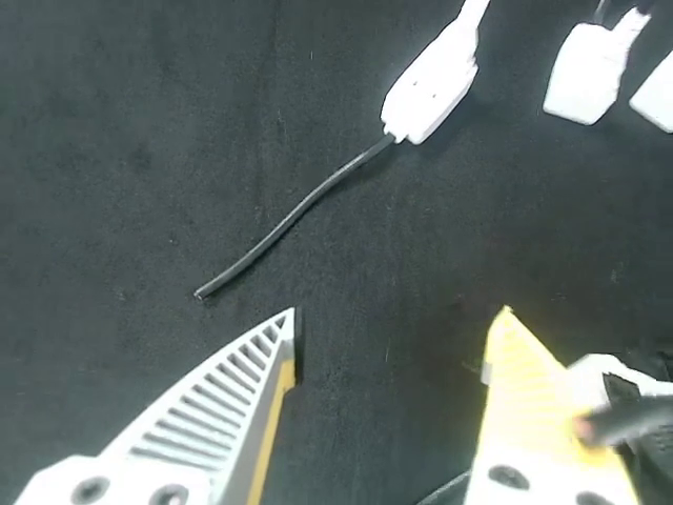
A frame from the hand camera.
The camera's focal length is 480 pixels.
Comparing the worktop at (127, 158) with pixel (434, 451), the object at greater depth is the worktop at (127, 158).
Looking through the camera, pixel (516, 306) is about 22.9 centimeters away.
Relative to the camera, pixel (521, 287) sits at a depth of 23.1 centimeters.
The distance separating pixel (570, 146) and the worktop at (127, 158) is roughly 23.1 centimeters.
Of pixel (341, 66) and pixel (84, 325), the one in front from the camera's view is pixel (84, 325).
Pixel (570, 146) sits 25.4 centimeters from the camera.
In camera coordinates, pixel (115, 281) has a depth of 22.9 centimeters.
